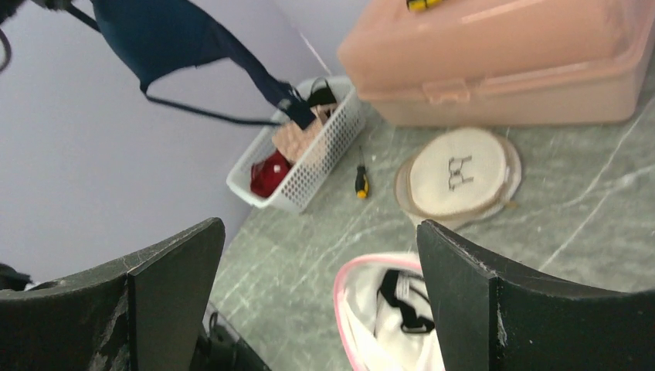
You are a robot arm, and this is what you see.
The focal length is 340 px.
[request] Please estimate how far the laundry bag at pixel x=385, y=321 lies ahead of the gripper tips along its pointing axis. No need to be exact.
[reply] 54 mm
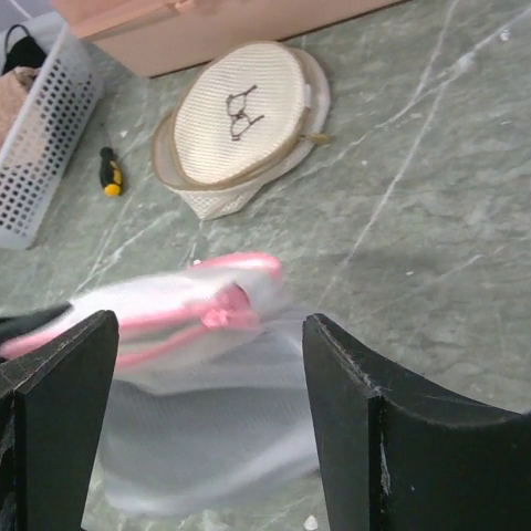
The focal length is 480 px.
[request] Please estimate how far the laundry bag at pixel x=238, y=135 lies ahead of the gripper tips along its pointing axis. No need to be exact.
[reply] 313 mm
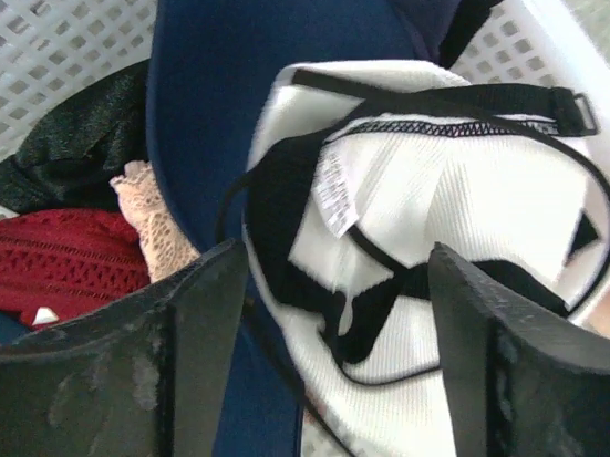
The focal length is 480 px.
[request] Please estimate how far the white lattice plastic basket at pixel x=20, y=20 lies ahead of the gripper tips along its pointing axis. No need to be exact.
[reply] 81 mm
